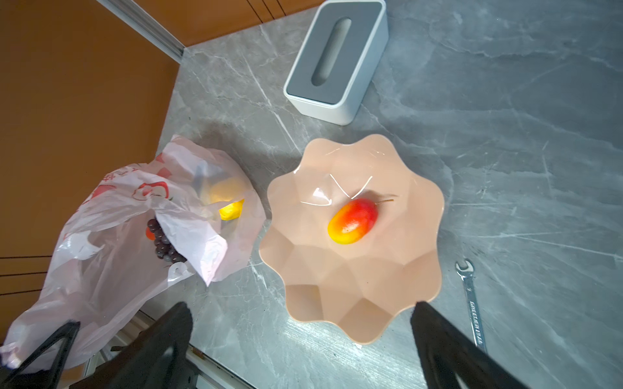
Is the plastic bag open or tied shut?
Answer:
It is open.
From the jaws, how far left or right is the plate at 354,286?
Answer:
Right by 68 millimetres
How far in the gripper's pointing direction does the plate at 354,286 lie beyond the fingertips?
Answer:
Approx. 159 millimetres
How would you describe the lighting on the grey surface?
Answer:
The grey surface is evenly and adequately lit, without harsh shadows.
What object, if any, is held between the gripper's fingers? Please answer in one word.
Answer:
Nothing
